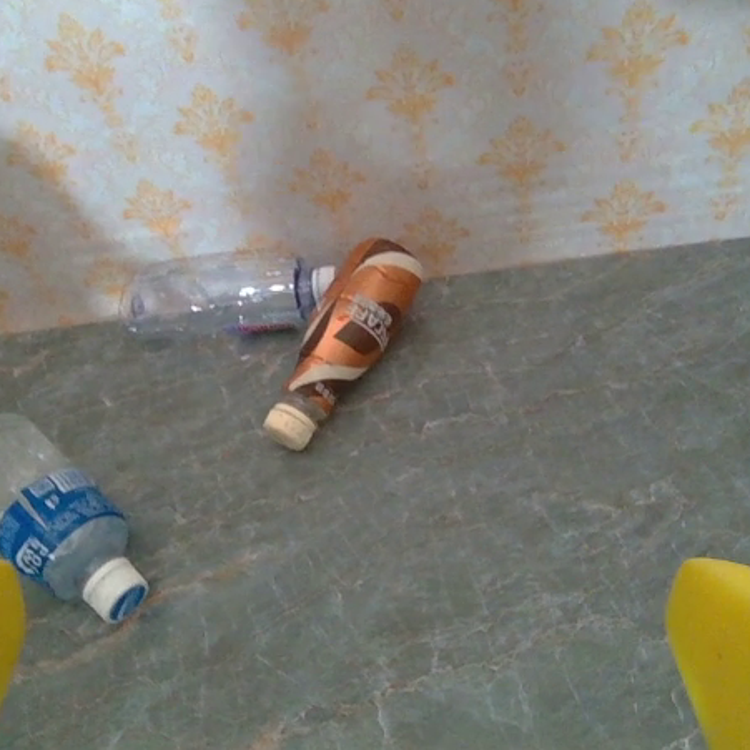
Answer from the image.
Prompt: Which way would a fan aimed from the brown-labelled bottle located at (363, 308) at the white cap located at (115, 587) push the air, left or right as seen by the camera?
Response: Left

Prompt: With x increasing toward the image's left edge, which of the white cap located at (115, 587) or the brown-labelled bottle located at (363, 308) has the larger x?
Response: The white cap

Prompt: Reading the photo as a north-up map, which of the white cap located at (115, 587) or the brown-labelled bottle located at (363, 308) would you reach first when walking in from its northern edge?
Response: The brown-labelled bottle

